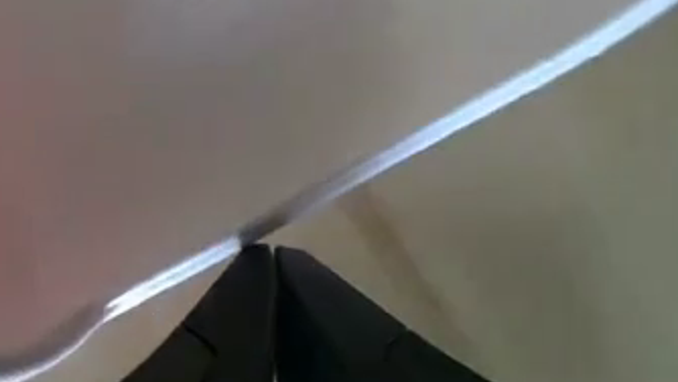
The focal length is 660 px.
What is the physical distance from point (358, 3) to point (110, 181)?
0.192 feet

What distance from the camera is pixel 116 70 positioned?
0.401ft

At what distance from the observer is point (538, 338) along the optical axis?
0.13m

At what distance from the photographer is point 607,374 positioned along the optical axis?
0.13 m

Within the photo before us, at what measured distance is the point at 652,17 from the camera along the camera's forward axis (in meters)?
0.13

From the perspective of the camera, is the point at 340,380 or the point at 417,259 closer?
the point at 340,380

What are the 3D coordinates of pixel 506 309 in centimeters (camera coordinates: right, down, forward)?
(3.0, 2.2, 12.9)

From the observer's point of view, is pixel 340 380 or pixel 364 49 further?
pixel 364 49

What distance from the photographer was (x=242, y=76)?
125mm

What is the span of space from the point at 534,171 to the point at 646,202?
0.02 meters

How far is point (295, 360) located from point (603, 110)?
78 mm

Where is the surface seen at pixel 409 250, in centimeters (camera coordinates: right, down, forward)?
(1.2, 1.1, 12.7)

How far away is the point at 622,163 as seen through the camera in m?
0.13

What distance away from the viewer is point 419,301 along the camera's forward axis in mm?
128

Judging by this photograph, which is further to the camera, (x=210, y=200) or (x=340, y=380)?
(x=210, y=200)

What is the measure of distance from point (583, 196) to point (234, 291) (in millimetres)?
74

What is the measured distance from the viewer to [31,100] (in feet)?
0.40

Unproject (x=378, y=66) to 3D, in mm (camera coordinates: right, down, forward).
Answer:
(7, -24, 127)

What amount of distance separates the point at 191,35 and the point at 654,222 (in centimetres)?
9.2

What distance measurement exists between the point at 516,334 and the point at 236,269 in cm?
6.1

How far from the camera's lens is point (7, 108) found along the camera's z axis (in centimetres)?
12.0
